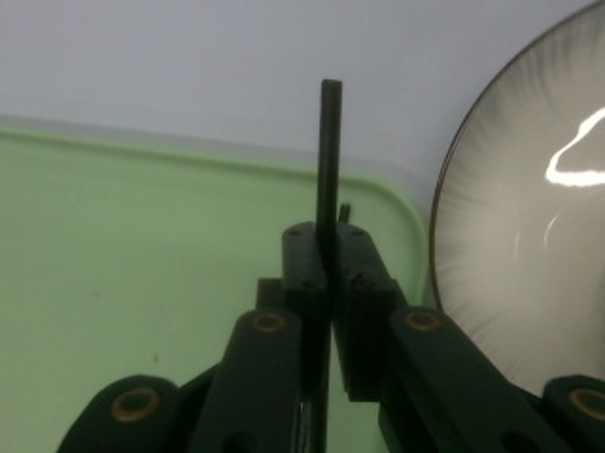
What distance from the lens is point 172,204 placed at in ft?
0.68

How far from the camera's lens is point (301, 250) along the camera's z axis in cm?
9.4

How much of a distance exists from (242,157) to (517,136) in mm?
119

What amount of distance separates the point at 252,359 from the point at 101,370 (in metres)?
0.20

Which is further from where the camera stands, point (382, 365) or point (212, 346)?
point (212, 346)

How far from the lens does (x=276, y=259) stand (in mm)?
196

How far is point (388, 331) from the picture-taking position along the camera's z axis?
0.07 meters

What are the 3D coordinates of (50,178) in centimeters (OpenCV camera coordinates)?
(-14.3, -2.7, 22.6)

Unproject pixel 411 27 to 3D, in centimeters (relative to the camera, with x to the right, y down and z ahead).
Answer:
(4.8, -8.8, 18.3)

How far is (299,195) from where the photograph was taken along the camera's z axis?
0.634ft

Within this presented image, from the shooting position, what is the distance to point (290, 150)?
0.642 ft

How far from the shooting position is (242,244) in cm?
20.0

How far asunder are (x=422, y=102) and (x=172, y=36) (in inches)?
5.13

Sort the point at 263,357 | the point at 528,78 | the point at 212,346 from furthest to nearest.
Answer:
the point at 212,346, the point at 528,78, the point at 263,357

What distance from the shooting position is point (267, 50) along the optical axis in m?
0.20

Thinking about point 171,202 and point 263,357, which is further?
point 171,202

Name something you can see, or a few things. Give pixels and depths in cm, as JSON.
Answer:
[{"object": "tray", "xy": [72, 234], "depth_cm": 22.3}]

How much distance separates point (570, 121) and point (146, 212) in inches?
7.66
